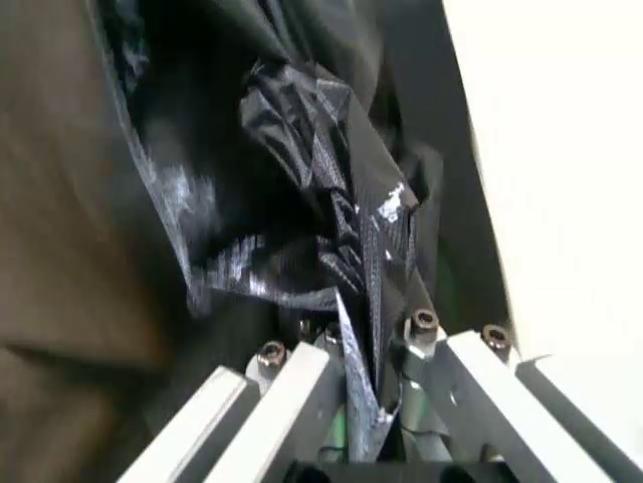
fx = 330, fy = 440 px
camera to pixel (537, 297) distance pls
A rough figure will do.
28 cm
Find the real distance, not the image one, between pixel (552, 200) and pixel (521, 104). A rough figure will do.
6 cm
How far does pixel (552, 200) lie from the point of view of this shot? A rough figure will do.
25 cm
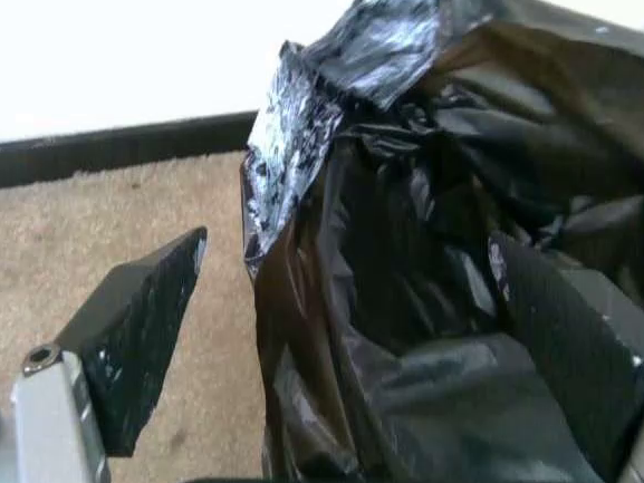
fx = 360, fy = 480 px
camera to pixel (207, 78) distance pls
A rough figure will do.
48 cm
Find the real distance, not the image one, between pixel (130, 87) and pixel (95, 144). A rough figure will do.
8 cm
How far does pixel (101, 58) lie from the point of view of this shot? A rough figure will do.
42 cm
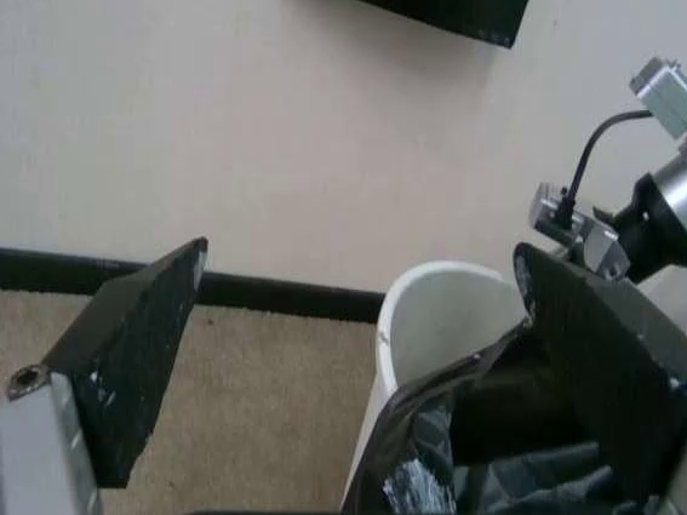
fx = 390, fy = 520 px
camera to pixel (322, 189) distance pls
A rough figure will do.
61 cm
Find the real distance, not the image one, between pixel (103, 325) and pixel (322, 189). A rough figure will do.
54 cm
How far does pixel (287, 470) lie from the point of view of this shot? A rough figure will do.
52 cm
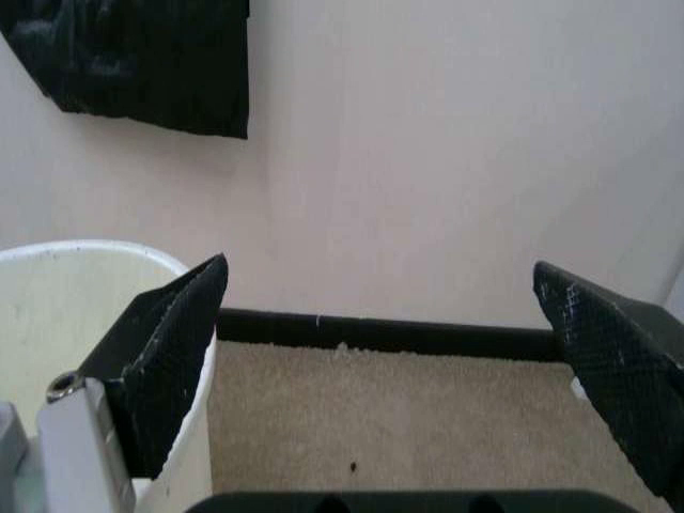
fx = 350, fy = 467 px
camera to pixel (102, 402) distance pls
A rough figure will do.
6 cm
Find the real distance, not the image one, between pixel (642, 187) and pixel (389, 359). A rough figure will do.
43 cm
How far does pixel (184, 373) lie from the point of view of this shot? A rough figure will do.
9 cm
